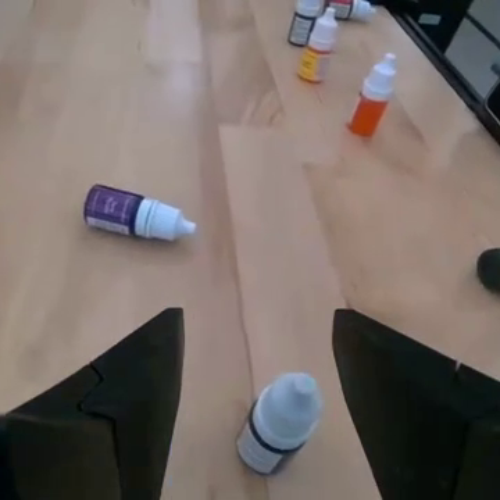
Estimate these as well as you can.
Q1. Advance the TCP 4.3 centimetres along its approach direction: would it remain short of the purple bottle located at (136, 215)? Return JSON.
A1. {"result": true}

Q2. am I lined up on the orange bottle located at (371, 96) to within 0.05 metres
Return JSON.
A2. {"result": false}

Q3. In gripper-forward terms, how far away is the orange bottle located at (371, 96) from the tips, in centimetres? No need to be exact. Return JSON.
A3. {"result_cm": 20}

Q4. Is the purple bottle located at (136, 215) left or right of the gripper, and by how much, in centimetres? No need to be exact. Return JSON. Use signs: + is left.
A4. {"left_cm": 5}

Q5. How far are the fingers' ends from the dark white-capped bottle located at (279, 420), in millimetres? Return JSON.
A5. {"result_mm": 34}

